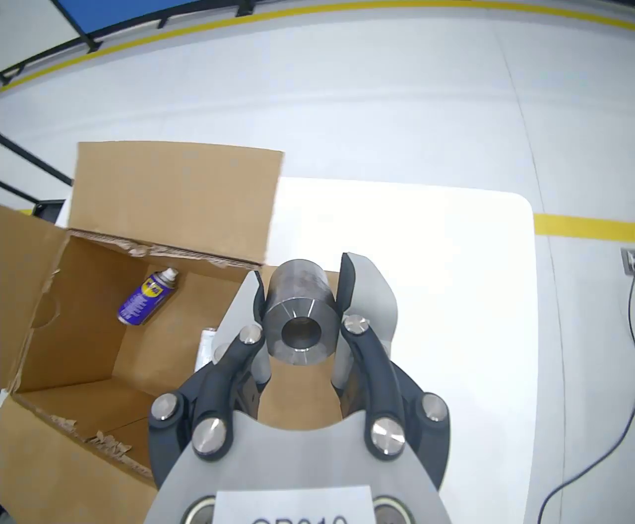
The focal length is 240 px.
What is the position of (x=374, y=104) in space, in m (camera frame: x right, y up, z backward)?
(0.352, 0.863, -1.283)

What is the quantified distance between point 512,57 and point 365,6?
1.01 metres

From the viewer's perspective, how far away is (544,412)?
29.73 inches

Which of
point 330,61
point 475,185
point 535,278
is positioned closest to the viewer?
point 535,278

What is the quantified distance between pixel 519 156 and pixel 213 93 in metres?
1.75

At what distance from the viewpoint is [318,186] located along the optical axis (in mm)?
454

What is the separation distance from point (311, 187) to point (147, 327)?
15.16 inches

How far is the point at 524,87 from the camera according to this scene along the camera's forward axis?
1.20m

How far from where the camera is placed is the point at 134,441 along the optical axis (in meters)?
0.28

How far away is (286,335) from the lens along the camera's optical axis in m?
0.11

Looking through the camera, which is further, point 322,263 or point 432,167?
point 432,167

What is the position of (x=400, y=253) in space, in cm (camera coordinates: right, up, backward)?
(14.9, 1.2, -39.9)

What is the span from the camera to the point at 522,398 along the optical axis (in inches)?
12.58

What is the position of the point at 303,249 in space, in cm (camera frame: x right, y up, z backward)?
(-1.3, 1.9, -42.6)

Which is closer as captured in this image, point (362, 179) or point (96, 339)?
point (96, 339)

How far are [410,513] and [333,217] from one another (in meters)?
0.41

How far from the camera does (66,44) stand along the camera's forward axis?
1.83 metres

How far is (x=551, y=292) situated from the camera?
0.87 m

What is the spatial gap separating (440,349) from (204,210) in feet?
1.22

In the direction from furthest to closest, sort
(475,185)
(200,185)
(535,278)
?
1. (475,185)
2. (535,278)
3. (200,185)

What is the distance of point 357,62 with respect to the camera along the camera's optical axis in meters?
1.39

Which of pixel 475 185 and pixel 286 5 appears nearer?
pixel 475 185

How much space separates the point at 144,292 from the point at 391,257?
41.9 centimetres
